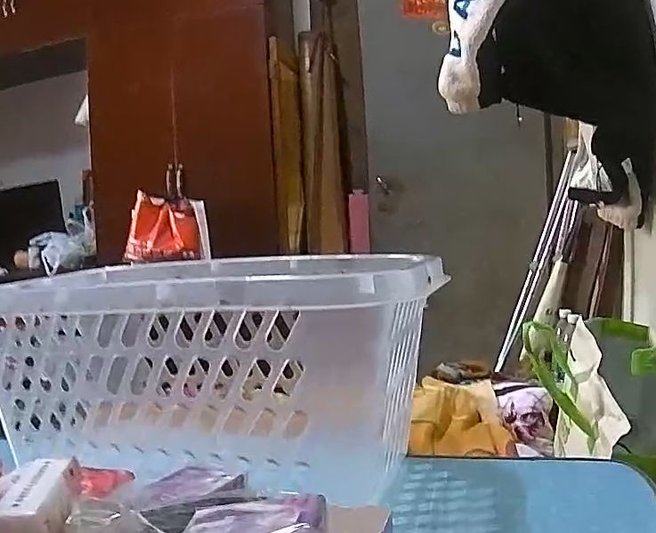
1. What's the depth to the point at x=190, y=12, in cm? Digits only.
260
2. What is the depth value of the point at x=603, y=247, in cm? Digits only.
164
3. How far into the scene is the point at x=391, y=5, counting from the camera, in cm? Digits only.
282
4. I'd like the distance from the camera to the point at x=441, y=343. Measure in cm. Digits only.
287
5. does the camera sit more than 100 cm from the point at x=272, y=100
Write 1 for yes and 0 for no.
1
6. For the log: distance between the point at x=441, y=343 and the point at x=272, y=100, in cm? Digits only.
124
